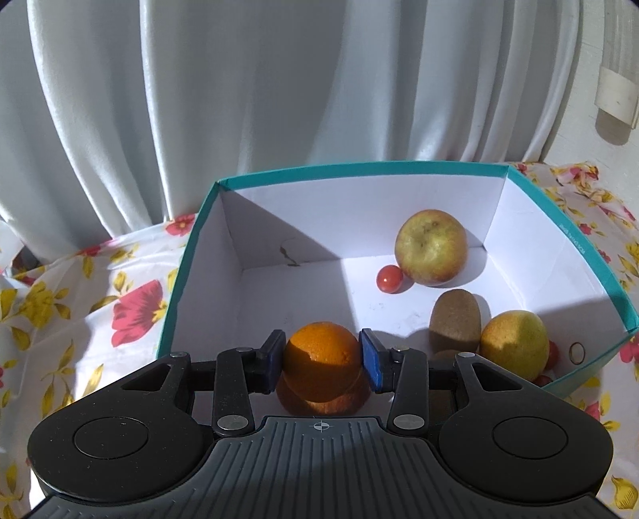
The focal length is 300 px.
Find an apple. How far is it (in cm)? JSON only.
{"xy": [431, 248], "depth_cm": 24.5}
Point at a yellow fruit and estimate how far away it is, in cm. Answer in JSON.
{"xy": [515, 343], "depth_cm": 17.3}
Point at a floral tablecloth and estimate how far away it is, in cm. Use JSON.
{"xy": [100, 304], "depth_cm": 28.2}
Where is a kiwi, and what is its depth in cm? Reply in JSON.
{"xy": [455, 321], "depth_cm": 21.1}
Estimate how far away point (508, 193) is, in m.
0.255
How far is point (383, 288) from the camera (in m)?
0.269
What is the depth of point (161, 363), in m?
0.084
